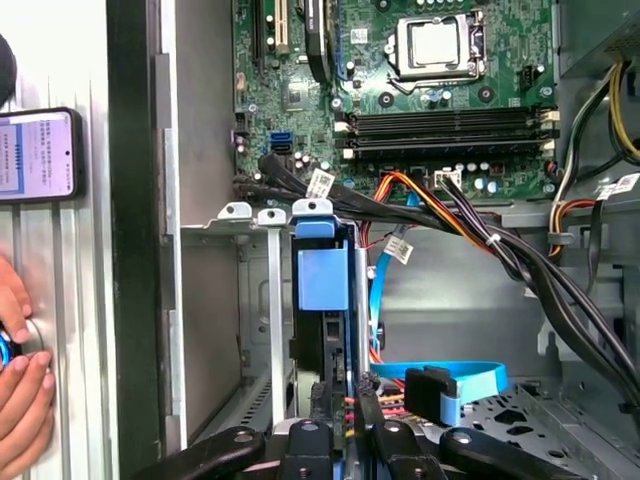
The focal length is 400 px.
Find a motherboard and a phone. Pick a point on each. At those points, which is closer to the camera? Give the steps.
Motherboard: pixel (361, 90), depth ≈ 30.5 cm
Phone: pixel (41, 140), depth ≈ 33.7 cm
Compare the depths: 30.5 < 33.7
Answer: motherboard
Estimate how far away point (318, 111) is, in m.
0.309
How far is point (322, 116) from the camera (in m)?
0.308
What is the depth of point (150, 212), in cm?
16.0
